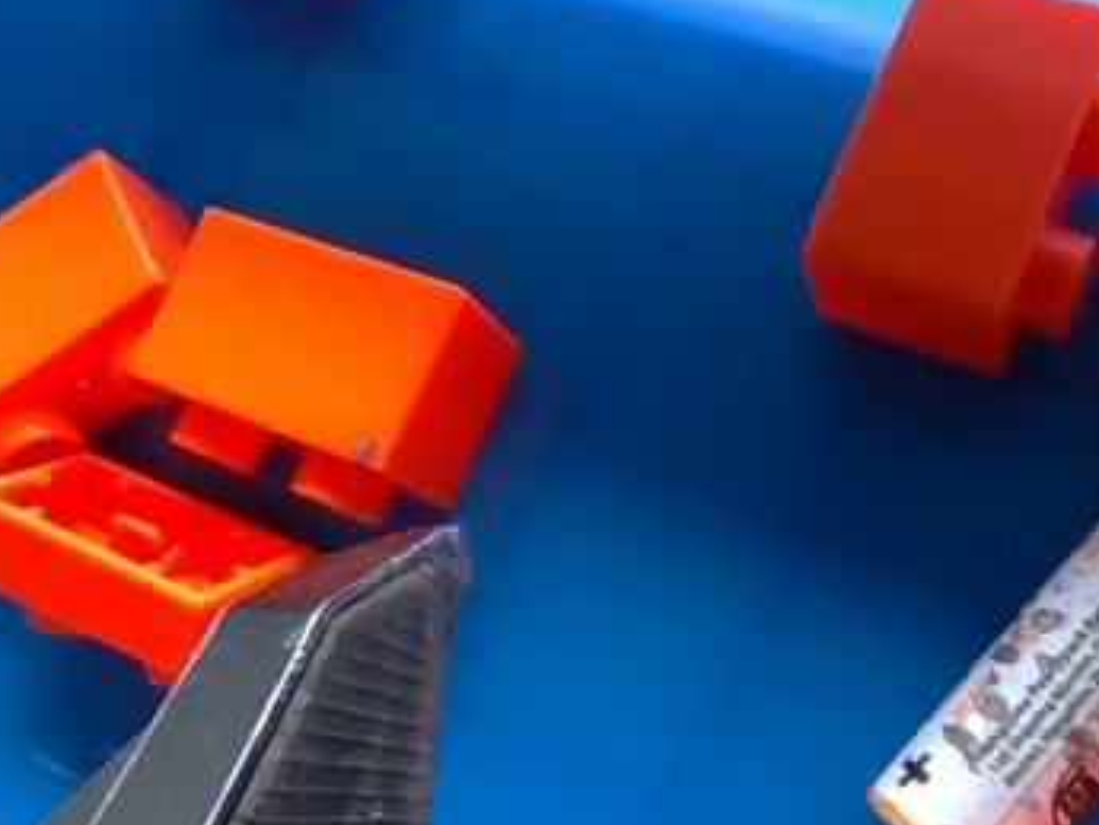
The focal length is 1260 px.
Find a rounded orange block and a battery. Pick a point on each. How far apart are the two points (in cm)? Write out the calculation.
Rounded orange block: pixel (944, 250), depth ≈ 11.9 cm
Battery: pixel (1043, 721), depth ≈ 10.9 cm
Difference in the image plane ≈ 4.3 cm
Depth difference = 11.9 - 10.9 = 1.0 cm
Total distance = √(difference in the image plane² + depth difference²) = √(4.3² + 1.0²) = 4.4 cm
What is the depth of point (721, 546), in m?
0.134
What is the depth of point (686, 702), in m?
0.130
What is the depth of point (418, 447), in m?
0.131
